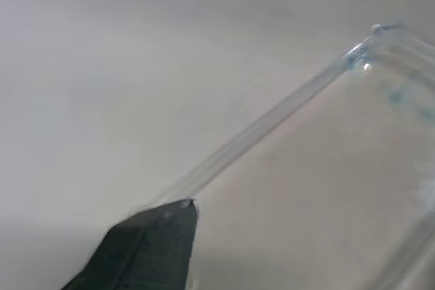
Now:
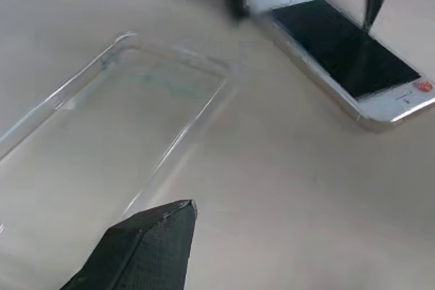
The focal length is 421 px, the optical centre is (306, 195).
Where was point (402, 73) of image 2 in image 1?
out of view
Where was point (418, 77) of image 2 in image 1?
out of view
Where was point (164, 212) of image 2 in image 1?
on the gripper
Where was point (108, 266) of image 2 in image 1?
on the gripper
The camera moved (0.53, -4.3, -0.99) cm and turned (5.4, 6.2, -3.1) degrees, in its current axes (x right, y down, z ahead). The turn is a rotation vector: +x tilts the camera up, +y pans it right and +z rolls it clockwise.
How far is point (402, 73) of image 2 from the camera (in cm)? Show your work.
Match in image 1: out of view, so can't triangulate
Depth ≈ 22.4 cm
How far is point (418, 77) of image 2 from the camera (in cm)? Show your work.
Match in image 1: out of view, so can't triangulate
Depth ≈ 22.5 cm
